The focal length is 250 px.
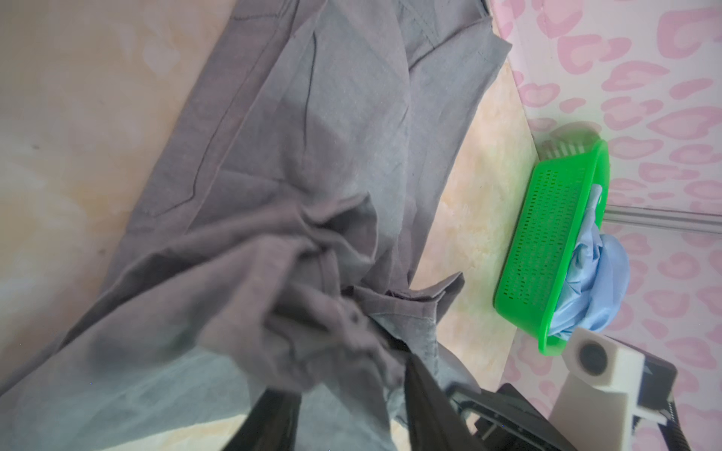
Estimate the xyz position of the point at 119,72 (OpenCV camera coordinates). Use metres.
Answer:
(-0.112, -0.069, 0.122)

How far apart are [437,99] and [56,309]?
1.035ft

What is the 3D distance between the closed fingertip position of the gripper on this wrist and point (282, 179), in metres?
0.11

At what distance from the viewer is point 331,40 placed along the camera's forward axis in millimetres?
149

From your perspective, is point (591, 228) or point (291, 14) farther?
point (591, 228)

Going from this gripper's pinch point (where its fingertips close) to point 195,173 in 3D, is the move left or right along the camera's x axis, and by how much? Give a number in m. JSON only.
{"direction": "left", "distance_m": 0.089}

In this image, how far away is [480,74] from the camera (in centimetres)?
29.4

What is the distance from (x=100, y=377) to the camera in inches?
4.04

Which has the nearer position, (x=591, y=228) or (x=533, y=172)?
(x=591, y=228)

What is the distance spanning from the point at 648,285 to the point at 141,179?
912 mm

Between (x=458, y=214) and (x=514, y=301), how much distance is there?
0.767 feet

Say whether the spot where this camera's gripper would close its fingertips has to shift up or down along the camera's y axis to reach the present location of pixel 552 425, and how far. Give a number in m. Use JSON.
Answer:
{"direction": "down", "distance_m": 0.090}

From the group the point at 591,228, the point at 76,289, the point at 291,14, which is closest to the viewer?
the point at 76,289

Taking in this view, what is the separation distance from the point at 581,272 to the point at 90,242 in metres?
0.56

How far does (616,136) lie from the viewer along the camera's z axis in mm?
458

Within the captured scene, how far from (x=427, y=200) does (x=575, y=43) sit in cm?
31.4

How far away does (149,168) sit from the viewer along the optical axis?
134 millimetres

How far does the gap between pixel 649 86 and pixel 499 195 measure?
234mm

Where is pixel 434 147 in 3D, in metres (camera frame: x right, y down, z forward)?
(0.094, -0.083, 0.285)

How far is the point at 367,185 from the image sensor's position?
176 mm

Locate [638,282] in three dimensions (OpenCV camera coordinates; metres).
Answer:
(0.665, 0.123, 0.584)

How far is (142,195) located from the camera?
13.4 centimetres

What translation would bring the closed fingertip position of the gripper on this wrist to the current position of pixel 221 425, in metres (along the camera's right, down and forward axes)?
(-0.094, 0.086, 0.091)

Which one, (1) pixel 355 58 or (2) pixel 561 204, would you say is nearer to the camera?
(1) pixel 355 58

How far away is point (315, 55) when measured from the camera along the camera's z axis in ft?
0.48

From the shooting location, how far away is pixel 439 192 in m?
0.31

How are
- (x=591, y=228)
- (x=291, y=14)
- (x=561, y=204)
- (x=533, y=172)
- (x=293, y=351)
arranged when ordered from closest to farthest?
1. (x=293, y=351)
2. (x=291, y=14)
3. (x=591, y=228)
4. (x=561, y=204)
5. (x=533, y=172)
